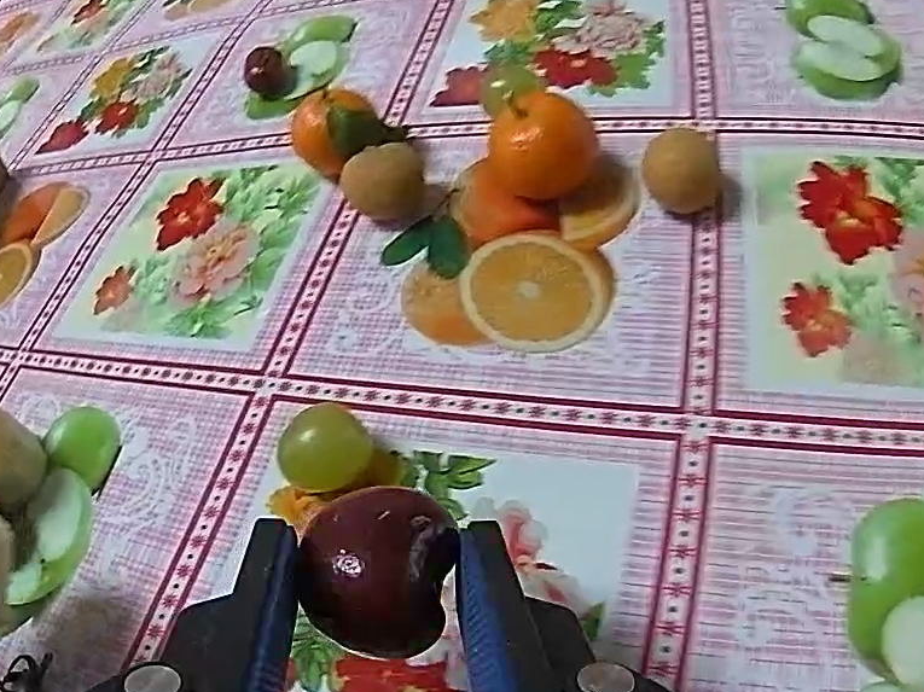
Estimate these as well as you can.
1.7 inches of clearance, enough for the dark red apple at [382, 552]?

Yes.

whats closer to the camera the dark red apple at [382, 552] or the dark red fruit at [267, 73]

The dark red apple.

